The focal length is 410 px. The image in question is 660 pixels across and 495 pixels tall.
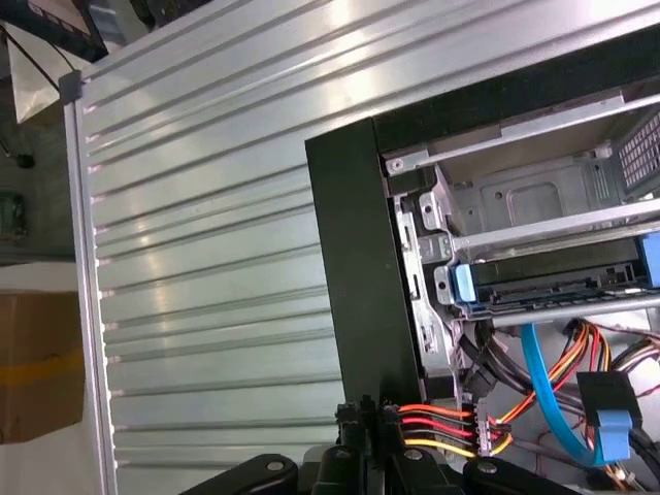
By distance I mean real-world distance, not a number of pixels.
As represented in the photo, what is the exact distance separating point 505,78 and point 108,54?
21.25 inches

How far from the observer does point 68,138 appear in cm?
49.0

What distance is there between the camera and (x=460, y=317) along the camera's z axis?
0.642ft

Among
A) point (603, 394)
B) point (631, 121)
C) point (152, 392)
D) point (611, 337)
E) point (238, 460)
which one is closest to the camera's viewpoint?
point (603, 394)

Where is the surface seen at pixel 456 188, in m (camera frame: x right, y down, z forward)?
(0.103, -0.053, 0.333)

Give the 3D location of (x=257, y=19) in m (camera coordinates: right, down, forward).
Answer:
(-0.073, -0.235, 0.408)

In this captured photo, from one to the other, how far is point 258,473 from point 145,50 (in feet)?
1.638

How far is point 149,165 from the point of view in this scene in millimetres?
449

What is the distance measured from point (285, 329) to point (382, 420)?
0.807 ft

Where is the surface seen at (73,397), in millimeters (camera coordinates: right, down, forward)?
(-887, 502, 1397)

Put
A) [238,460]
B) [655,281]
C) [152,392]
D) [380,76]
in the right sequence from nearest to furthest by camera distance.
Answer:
1. [655,281]
2. [380,76]
3. [238,460]
4. [152,392]

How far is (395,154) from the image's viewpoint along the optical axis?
184mm

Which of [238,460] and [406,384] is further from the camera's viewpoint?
[238,460]

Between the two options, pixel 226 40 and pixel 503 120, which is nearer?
pixel 503 120

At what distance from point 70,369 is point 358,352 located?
60.82 inches

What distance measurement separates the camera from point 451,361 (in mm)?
184

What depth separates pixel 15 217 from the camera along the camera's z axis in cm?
166.0

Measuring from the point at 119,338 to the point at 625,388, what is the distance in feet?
1.543

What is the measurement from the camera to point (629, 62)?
149 millimetres

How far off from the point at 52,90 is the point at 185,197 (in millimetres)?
394

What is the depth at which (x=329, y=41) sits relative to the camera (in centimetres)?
38.0

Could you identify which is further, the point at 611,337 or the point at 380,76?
the point at 380,76

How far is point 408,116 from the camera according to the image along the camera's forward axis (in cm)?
17.8
